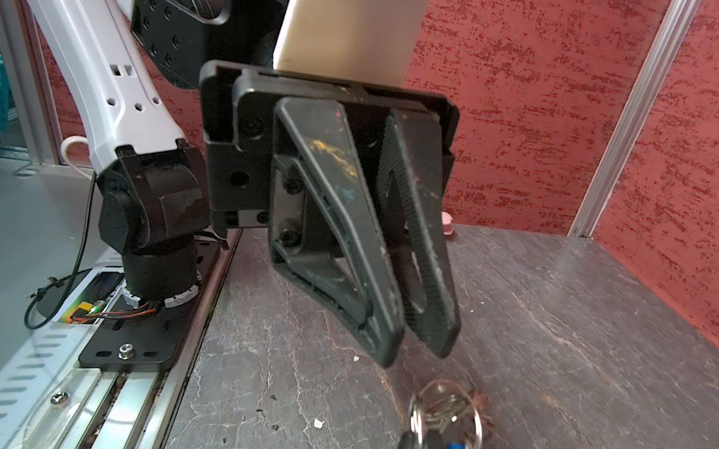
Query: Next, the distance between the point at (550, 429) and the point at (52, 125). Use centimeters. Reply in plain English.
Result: Taking depth into account, the point at (550, 429) and the point at (52, 125) are 78.7 cm apart.
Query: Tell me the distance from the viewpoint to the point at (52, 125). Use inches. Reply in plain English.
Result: The range from the camera to the point at (52, 125) is 25.1 in.
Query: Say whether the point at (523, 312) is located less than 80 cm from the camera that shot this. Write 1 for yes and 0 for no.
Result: 1
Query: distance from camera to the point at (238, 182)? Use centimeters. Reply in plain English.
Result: The point at (238, 182) lies at roughly 15.6 cm from the camera.
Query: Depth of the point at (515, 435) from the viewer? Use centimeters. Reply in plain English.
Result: The point at (515, 435) appears at a camera distance of 31.8 cm.
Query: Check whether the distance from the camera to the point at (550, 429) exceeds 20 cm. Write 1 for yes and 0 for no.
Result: 1
